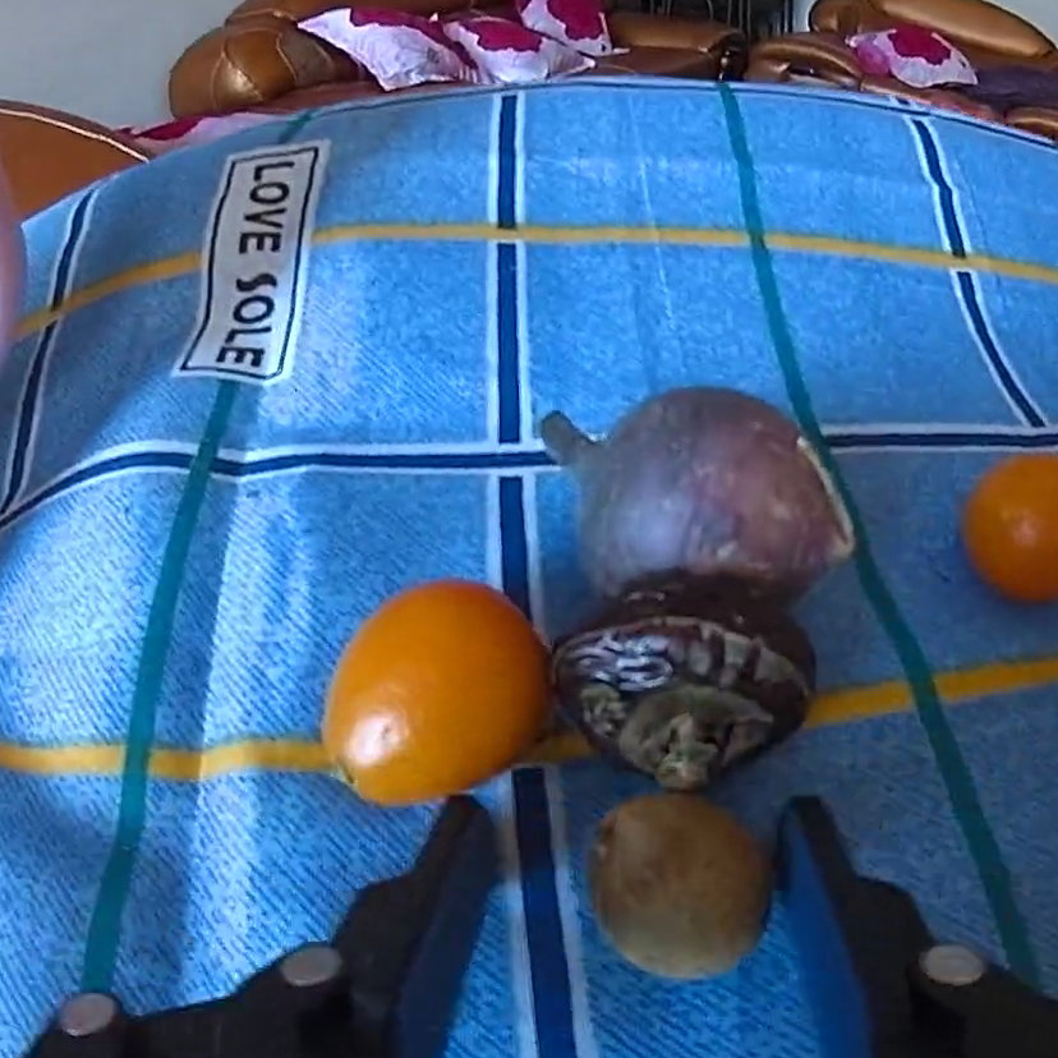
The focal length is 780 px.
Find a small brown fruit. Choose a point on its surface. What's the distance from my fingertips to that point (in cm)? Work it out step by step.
Where the fingertips would meet: at (630, 824), depth ~ 13.1 cm
Small brown fruit: at (679, 878), depth ~ 10.1 cm
Forward = object depth - fingertip depth = 10.1 - 13.1 = -3.0 cm
Right of the fingertips ~ 0.7 cm
Down from the fingertips ~ 0.0 cm
Distance = sqrt(forward**2 + right**2 + down**2) = sqrt((-3.0)**2 + 0.7**2 + 0.0**2) = 3.1 cm
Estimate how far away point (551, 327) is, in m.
0.202
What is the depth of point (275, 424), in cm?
18.3
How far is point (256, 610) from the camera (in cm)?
14.7
